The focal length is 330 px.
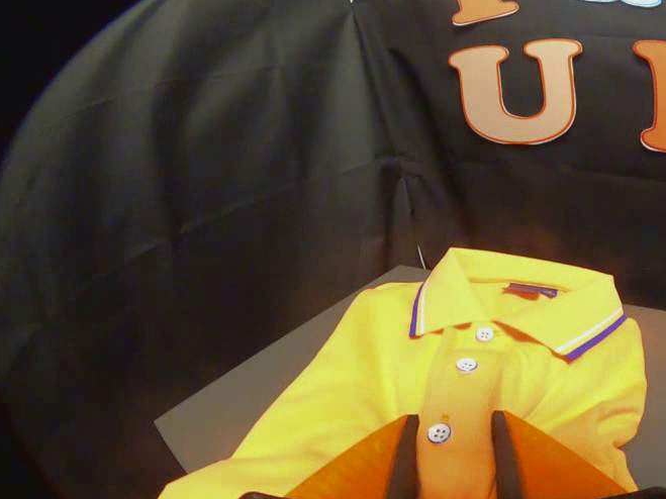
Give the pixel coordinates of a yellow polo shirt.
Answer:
(508, 373)

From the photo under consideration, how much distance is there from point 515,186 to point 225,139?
661mm

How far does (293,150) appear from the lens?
69.8 centimetres

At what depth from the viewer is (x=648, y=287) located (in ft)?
1.530

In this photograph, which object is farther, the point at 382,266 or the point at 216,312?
the point at 382,266

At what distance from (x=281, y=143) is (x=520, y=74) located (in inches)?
21.66

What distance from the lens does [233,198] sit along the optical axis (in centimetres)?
64.5

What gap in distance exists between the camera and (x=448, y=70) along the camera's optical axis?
671 millimetres

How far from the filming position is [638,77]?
336 millimetres

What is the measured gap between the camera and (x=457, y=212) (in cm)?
82.7

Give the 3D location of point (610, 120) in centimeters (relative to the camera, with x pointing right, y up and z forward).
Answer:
(50.8, 33.6, 42.8)

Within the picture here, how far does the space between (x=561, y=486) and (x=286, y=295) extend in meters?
0.709

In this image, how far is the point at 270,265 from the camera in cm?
70.8

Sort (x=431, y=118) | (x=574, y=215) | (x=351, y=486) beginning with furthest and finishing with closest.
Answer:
(x=431, y=118) > (x=574, y=215) > (x=351, y=486)

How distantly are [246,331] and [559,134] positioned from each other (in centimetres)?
83.6

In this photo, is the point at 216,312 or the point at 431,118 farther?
the point at 431,118

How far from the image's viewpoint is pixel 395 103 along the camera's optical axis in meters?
0.796

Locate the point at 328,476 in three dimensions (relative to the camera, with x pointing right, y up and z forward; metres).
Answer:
(-0.010, -0.083, 0.083)
